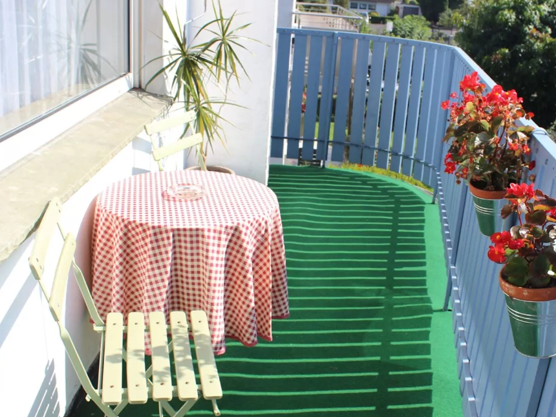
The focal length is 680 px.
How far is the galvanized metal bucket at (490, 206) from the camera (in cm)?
264.5
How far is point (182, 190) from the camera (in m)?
3.449
